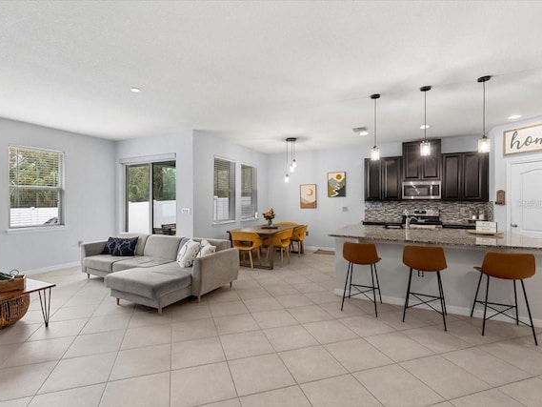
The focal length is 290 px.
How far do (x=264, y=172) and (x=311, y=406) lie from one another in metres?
6.98

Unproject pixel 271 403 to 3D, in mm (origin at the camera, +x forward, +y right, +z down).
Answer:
(1983, 3, 1381)

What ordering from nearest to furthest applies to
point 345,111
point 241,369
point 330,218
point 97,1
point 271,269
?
point 97,1 → point 241,369 → point 345,111 → point 271,269 → point 330,218

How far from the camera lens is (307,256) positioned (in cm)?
693

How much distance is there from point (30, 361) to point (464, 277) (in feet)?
15.1

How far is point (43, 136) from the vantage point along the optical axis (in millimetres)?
5224

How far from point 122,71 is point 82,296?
10.3 ft

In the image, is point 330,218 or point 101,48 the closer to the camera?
point 101,48

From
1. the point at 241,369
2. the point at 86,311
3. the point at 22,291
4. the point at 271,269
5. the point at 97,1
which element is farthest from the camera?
the point at 271,269

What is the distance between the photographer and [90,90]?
351 centimetres

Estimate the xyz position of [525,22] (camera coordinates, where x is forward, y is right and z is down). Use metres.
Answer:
(2.32, 1.99, -1.42)

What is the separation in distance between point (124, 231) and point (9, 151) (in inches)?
101

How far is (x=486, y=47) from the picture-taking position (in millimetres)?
2681

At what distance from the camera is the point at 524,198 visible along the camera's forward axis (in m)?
5.15

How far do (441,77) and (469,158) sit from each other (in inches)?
136

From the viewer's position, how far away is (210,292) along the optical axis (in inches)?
169

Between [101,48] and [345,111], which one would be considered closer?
[101,48]

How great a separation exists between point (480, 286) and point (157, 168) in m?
5.93

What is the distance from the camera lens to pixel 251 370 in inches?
92.7

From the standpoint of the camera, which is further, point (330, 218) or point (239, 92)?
point (330, 218)

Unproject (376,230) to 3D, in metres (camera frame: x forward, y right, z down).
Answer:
(4.34, 1.57, 0.40)

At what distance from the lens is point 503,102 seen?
421cm

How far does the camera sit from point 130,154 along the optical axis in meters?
6.33
